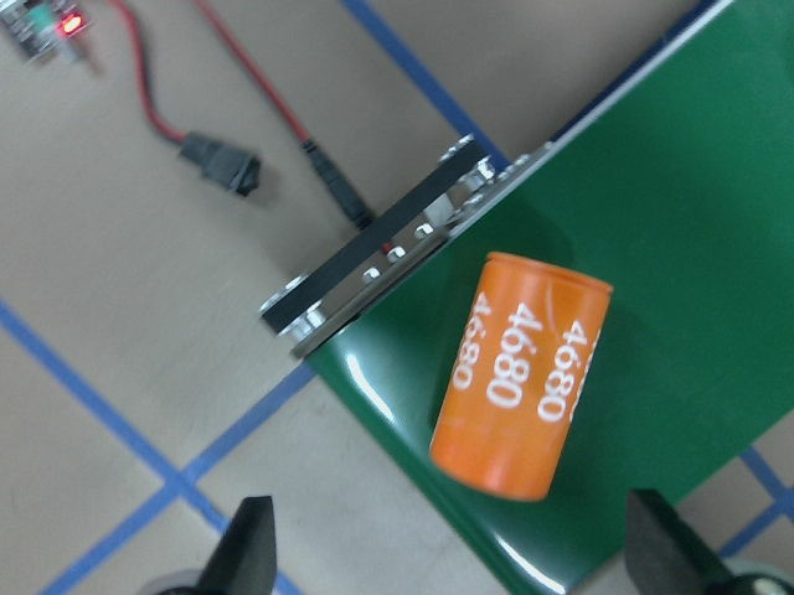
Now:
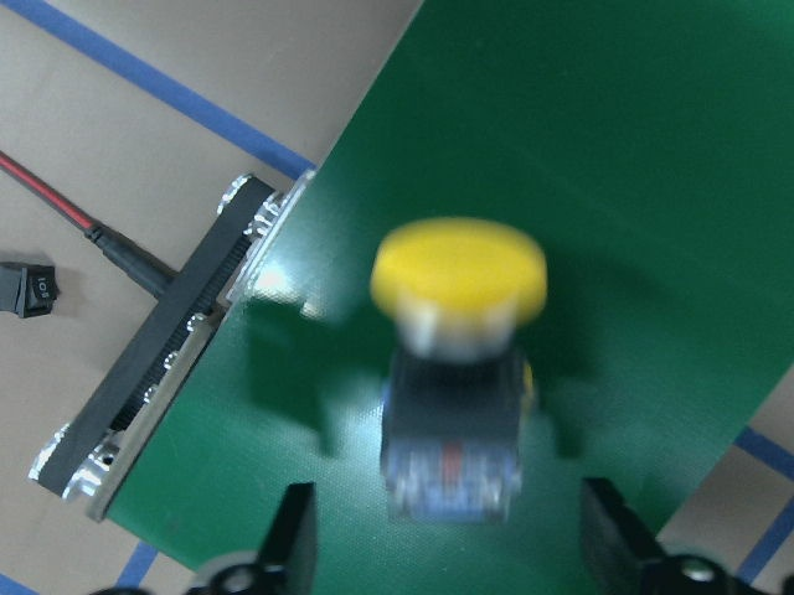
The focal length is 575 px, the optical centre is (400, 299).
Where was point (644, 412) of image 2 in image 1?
[726, 384]
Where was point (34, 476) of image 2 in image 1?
[263, 311]
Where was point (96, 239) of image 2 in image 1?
[310, 151]
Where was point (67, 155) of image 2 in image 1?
[305, 78]
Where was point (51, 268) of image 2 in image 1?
[259, 163]
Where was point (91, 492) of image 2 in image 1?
[300, 338]
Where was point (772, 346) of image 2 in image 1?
out of view
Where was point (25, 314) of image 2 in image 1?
[235, 191]
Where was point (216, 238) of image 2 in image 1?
[443, 175]
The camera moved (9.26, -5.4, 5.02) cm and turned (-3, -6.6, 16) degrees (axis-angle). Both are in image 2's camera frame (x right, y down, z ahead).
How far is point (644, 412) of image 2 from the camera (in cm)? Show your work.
Same point in image 1: (726, 384)
Lens distortion: small
With the camera's turn undone = (726, 384) rotated by (3, 6.6, -16) degrees = (826, 250)
Shift in x = 826 - 644 = 182 px
Pixels from centre = 826 - 400 = 426 px
Depth = (focal length * move right - pixels from centre * move ahead) / shift = (575 * 9.26 - 426 * 5.02) / 182 = (5324.5 - 2138.52) / 182 = 3185.98 / 182 = 17.5 cm
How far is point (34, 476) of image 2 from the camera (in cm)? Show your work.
Same point in image 1: (263, 311)
Lens distortion: small
With the camera's turn undone = (263, 311) rotated by (3, 6.6, -16) degrees = (335, 309)
Shift in x = 335 - 34 = 301 px
Pixels from centre = 335 - 400 = -65 px
Depth = (focal length * move right - pixels from centre * move ahead) / shift = (575 * 9.26 - (-65) * 5.02) / 301 = (5324.5 - (-326.3)) / 301 = 5650.8 / 301 = 18.8 cm
